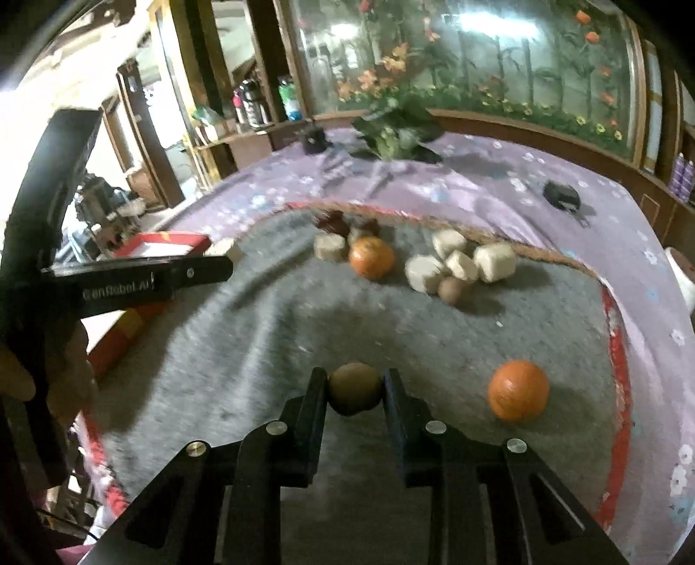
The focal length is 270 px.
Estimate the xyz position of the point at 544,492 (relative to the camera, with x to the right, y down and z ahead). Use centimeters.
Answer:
(5.1, 4.8, 4.3)

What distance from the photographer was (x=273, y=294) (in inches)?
8.73

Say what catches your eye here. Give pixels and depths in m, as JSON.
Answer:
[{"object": "small brown round fruit", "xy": [355, 393], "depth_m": 0.102}]

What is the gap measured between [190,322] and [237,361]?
79 millimetres

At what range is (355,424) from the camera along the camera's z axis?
0.458 ft

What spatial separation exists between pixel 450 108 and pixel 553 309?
1.282 metres

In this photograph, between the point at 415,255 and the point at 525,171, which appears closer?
the point at 415,255

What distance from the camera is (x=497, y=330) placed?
6.49 inches

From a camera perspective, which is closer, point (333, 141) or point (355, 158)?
point (355, 158)

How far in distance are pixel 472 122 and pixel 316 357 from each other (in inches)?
50.99

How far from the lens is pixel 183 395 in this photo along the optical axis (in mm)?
164

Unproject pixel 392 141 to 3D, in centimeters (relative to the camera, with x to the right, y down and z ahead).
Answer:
(6.8, -27.1, 37.1)

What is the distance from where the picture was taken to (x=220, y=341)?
19.3 cm

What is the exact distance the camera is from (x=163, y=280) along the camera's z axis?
0.306 ft

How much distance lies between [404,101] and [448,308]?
36.4 centimetres

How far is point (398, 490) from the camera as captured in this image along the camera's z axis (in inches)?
4.37

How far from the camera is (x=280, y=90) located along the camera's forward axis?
3.787 feet

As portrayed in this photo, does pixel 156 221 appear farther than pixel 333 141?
Yes
